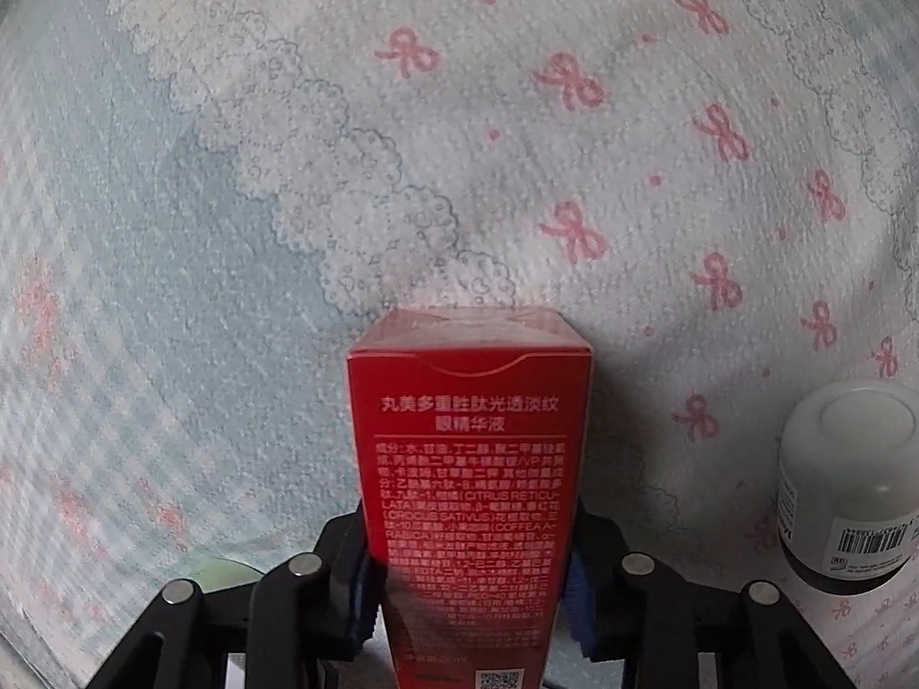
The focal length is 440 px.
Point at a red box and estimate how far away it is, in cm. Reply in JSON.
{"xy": [468, 403], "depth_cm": 7.1}
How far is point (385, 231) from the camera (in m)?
0.100
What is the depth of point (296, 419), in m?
0.117
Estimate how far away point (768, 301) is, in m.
0.096
